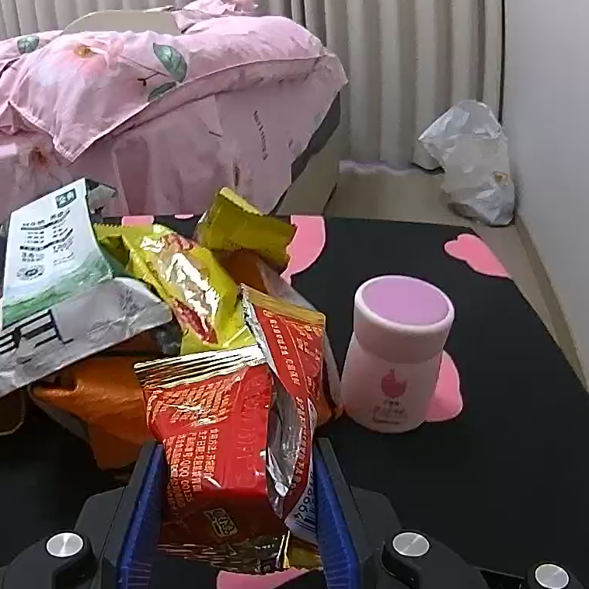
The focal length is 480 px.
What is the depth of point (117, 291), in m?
0.19
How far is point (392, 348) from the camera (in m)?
0.21
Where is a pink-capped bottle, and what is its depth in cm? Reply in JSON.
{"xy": [398, 357], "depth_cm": 21.3}
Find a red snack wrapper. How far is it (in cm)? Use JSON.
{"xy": [227, 451], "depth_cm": 11.4}
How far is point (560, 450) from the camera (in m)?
0.22
